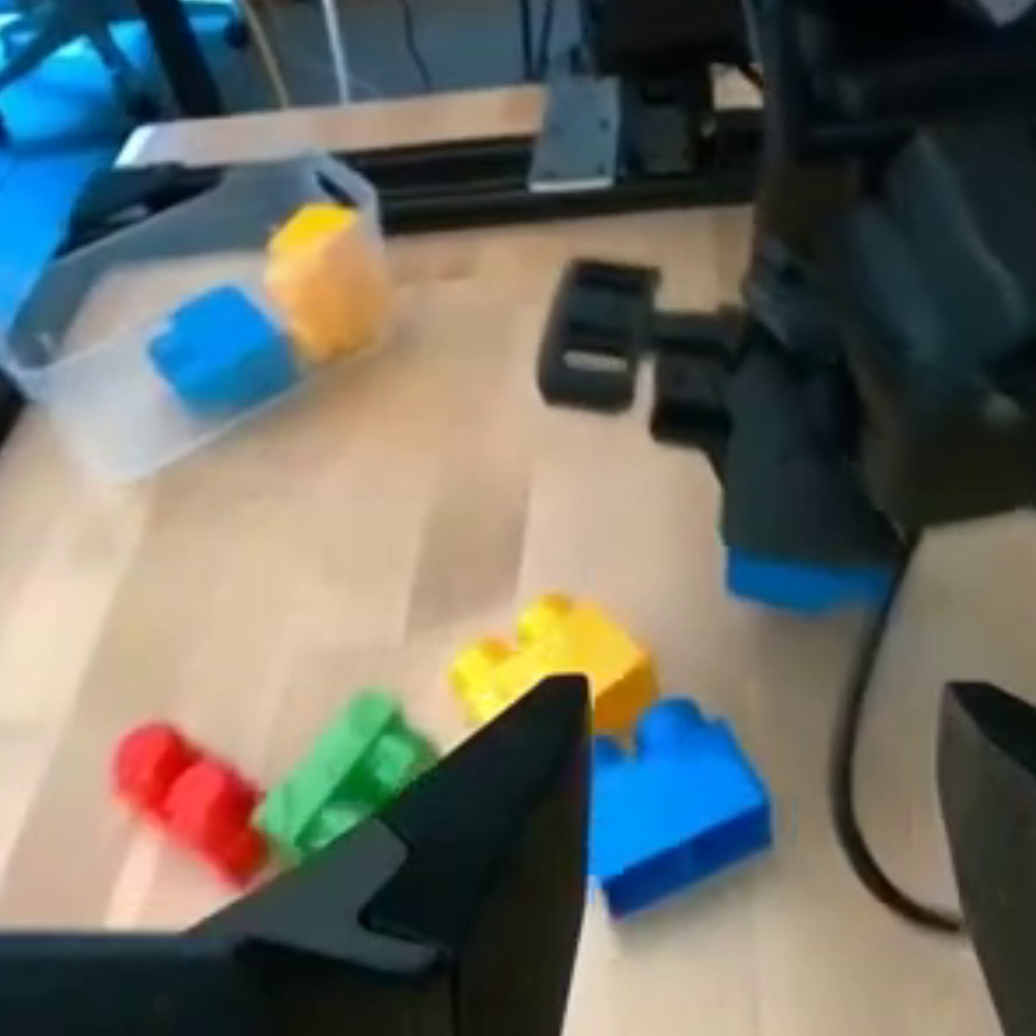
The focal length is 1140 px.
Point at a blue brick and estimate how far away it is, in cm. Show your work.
Location: (680, 803)
Edge pixels: (638, 751), (702, 879)
Apparent size = √((702 - 638)² + (879 - 751)²) = 143 px
Real size ≈ 5.0 cm
Distance = focal length · real size / apparent size = 1140 · 5.0 / 143 = 39.9 cm
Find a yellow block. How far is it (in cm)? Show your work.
Location: (572, 642)
Edge pixels: (463, 651), (657, 678)
Apparent size = √((657 - 463)² + (678 - 651)²) = 196 px
Real size ≈ 7.6 cm
Distance = focal length · real size / apparent size = 1140 · 7.6 / 196 = 44.2 cm
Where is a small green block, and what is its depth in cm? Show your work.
Location: (369, 757)
Edge pixels: (271, 835), (404, 721)
Apparent size = √((404 - 271)² + (835 - 721)²) = 175 px
Real size ≈ 6.1 cm
Distance = focal length · real size / apparent size = 1140 · 6.1 / 175 = 39.7 cm
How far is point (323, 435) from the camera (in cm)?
57.9
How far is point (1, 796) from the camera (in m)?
0.453
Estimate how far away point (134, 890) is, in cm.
41.9
